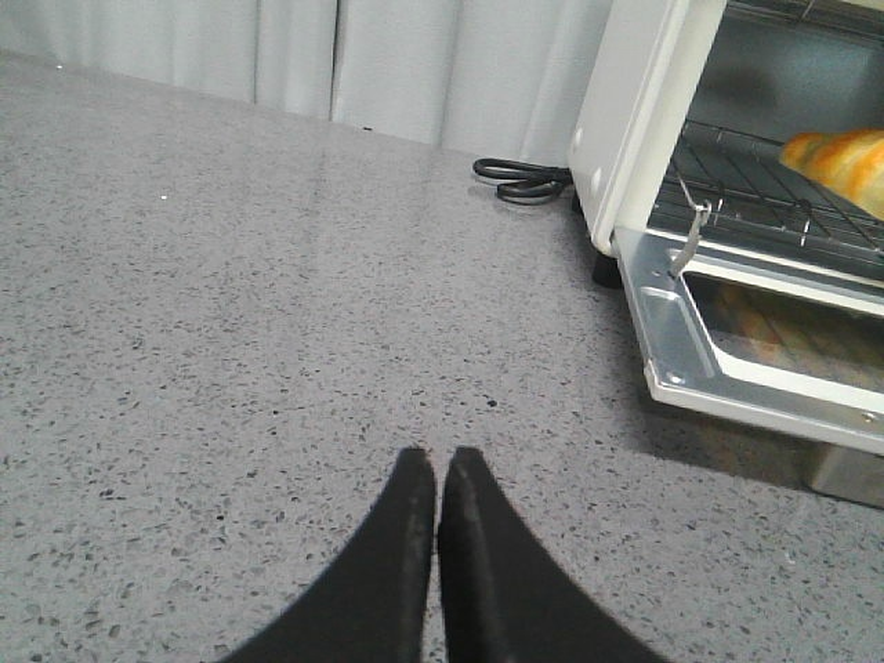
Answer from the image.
The gap between the jaw tips and the bread at pixel 846,162 is about 37 cm.
